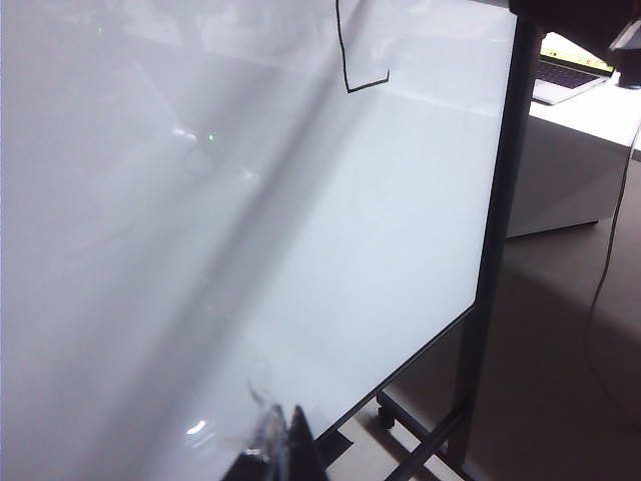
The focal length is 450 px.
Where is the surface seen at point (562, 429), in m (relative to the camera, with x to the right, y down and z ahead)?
(0.644, 0.518, 1.261)

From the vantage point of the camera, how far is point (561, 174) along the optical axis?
66.92 inches

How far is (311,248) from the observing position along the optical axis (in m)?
0.424

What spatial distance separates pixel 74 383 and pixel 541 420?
1.306 metres

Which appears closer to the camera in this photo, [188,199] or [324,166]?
[188,199]

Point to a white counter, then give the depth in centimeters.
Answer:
(591,110), 105.8 centimeters

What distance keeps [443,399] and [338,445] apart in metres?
0.890

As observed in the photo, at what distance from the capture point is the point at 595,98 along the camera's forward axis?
1.100 m

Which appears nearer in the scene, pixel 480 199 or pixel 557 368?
pixel 480 199

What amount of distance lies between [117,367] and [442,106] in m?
0.380

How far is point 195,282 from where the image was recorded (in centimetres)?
35.0

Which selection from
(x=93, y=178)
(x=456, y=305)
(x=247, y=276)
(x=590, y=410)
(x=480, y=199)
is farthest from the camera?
(x=590, y=410)

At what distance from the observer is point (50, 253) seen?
10.64 inches

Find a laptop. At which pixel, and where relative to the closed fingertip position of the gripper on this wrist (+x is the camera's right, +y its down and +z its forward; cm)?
(571,72), offset (64.9, -48.4, 111.1)

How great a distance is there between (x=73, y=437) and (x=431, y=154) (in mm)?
412

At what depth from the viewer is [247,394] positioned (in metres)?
0.452

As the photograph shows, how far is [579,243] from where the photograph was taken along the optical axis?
1.832 meters

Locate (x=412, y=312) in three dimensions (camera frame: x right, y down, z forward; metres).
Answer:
(0.113, 0.096, 0.619)

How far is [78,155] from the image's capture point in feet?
0.849
